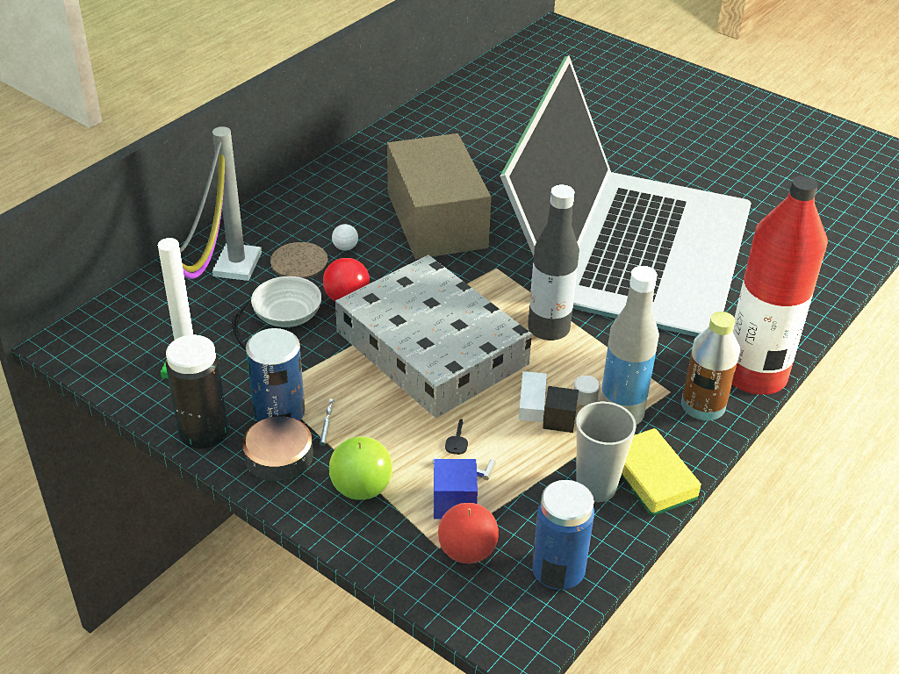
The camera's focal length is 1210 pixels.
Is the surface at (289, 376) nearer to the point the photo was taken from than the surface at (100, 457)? yes
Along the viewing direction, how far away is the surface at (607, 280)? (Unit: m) 1.77 m
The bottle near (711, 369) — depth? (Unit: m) 1.52 m
